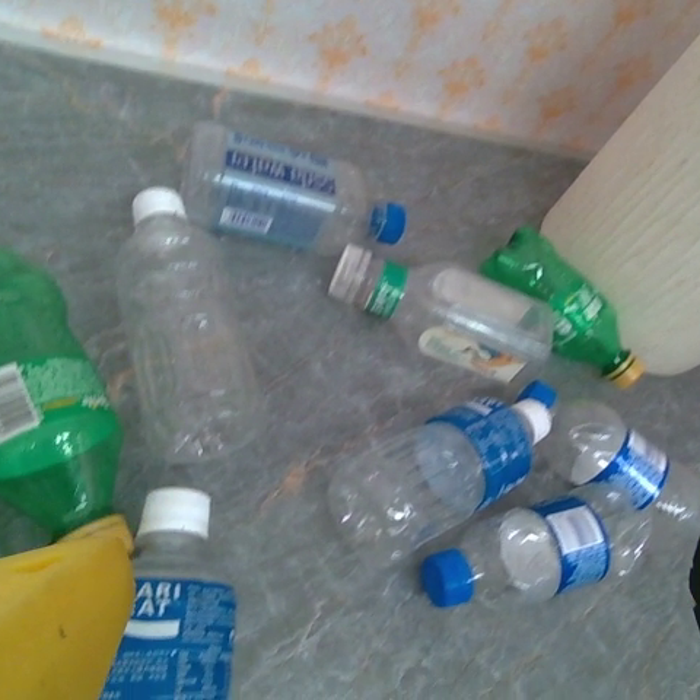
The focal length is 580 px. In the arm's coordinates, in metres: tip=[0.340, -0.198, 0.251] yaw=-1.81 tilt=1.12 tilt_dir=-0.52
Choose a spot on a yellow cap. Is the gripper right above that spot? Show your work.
Yellow cap: pixel (632, 368)
Going straight down, the gripper lands at: (194, 662)
Offset right in the picture: about 0.317 m
Offset up in the picture: about 0.233 m
Picture right, in the arm's axes = (cos(yaw), sin(yaw)) = (cos(-1.81), sin(-1.81)) = (-0.237, -0.972)
Picture up, in the arm's axes = (-sin(yaw), cos(yaw)) = (0.972, -0.237)
Move = offset right * picture right + offset up * picture up = 0.317 * (-0.237, -0.972) + 0.233 * (0.972, -0.237) = (0.151, -0.363) m
Goal = tip + move = (0.340, -0.198) + (0.151, -0.363) = (0.491, -0.561) m
Length of the move = sqrt(0.151^2 + (-0.363)^2) = 0.393 m
Lined up (within 0.02 m)? 0.393 >= 0.02, so no
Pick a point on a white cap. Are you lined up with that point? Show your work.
White cap: pixel (171, 509)
Going straight down, the gripper lands at: (194, 662)
Offset right in the picture: about -0.019 m
Offset up in the picture: about 0.062 m
Picture right, in the arm's axes = (cos(yaw), sin(yaw)) = (cos(-1.81), sin(-1.81)) = (-0.237, -0.972)
Picture up, in the arm's axes = (-sin(yaw), cos(yaw)) = (0.972, -0.237)
Move = offset right * picture right + offset up * picture up = -0.019 * (-0.237, -0.972) + 0.062 * (0.972, -0.237) = (0.065, 0.004) m
Goal = tip + move = (0.340, -0.198) + (0.065, 0.004) = (0.405, -0.194) m
Length of the move = sqrt(0.065^2 + 0.004^2) = 0.065 m
Lined up (within 0.02 m)? 0.065 >= 0.02, so no
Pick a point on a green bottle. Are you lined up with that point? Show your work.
Green bottle: pixel (528, 263)
Going straight down, the gripper lands at: (194, 662)
Offset right in the picture: about 0.211 m
Offset up in the picture: about 0.297 m
Picture right, in the arm's axes = (cos(yaw), sin(yaw)) = (cos(-1.81), sin(-1.81)) = (-0.237, -0.972)
Picture up, in the arm's axes = (-sin(yaw), cos(yaw)) = (0.972, -0.237)
Move = offset right * picture right + offset up * picture up = 0.211 * (-0.237, -0.972) + 0.297 * (0.972, -0.237) = (0.239, -0.275) m
Goal = tip + move = (0.340, -0.198) + (0.239, -0.275) = (0.579, -0.473) m
Length of the move = sqrt(0.239^2 + (-0.275)^2) = 0.364 m
Lined up (within 0.02 m)? 0.364 >= 0.02, so no
